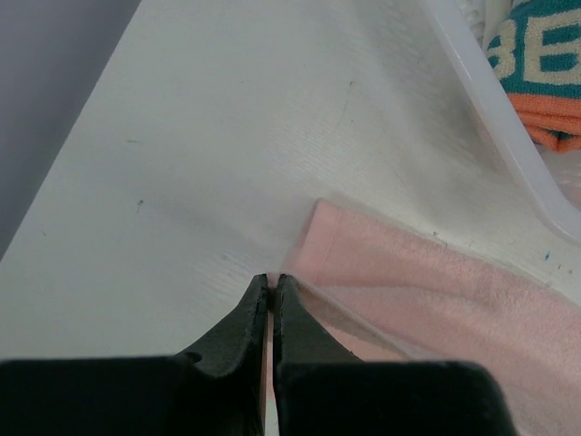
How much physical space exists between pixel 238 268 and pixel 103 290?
0.367 ft

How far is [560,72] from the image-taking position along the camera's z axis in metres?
0.195

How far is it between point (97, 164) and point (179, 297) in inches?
4.91

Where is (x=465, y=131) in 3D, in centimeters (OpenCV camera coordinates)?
(12.4, -6.1, 25.5)

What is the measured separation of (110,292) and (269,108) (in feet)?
0.622

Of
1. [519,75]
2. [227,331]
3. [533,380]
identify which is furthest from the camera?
[533,380]

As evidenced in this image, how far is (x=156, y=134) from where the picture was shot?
0.932ft

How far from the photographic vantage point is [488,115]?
157mm

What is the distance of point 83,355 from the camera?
290 mm

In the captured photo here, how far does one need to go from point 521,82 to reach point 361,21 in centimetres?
12.0

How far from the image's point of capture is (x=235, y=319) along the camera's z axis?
0.098 meters

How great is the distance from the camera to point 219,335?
88 mm

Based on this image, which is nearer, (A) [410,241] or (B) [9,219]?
(A) [410,241]

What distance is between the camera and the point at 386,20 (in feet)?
0.864

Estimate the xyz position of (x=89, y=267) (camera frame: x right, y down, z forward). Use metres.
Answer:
(-0.160, 0.039, 0.290)

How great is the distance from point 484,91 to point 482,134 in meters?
0.109

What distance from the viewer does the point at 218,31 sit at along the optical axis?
279mm

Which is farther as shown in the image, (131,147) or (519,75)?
(131,147)

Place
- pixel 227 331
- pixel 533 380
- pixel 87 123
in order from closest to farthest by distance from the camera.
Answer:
pixel 227 331, pixel 533 380, pixel 87 123

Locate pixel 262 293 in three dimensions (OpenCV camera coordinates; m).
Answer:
(-0.009, 0.025, 0.121)

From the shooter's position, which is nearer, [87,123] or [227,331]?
[227,331]

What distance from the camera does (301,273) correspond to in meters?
0.273

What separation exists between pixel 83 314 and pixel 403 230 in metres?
0.257
